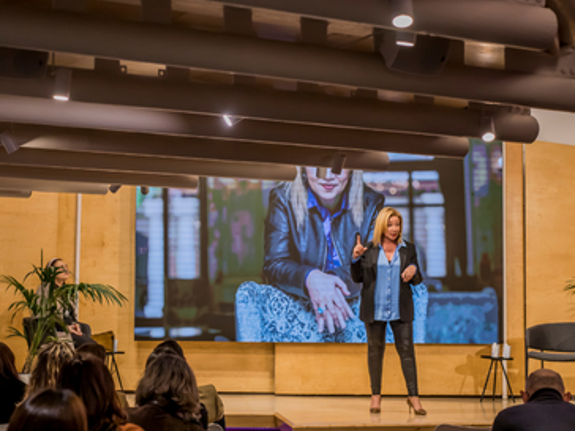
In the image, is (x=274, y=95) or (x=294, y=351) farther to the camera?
(x=294, y=351)

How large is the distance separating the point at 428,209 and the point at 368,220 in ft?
2.23

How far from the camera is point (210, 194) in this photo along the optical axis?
7965 mm

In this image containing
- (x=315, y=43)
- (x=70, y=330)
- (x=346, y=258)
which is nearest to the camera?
(x=315, y=43)

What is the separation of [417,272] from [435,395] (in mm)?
2387

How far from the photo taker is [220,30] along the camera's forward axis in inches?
109

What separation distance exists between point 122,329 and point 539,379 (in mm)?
5526

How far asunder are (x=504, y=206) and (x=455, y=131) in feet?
15.0

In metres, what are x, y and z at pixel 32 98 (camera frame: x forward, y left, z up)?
(3.23, 1.18, 0.54)

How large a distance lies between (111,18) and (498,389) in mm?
6700

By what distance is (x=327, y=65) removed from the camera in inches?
111

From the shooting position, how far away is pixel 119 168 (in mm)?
4589

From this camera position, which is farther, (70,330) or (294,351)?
(294,351)

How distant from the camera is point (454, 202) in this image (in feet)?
26.5

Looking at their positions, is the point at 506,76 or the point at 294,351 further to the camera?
the point at 294,351

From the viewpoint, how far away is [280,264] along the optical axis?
26.0 ft

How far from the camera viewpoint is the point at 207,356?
26.1 feet

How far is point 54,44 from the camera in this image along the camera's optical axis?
7.71 feet

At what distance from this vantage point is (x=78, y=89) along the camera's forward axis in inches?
119

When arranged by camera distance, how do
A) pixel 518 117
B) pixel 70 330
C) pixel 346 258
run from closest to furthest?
pixel 518 117 → pixel 70 330 → pixel 346 258

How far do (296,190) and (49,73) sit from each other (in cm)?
516

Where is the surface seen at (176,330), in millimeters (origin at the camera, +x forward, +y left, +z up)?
(7873, 1237, -1282)

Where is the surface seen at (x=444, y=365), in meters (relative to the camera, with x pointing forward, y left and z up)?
(7.98, -1.71, -1.64)
